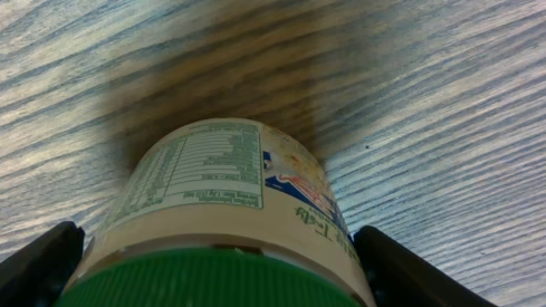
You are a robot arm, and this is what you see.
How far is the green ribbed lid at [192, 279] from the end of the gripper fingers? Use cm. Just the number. 4
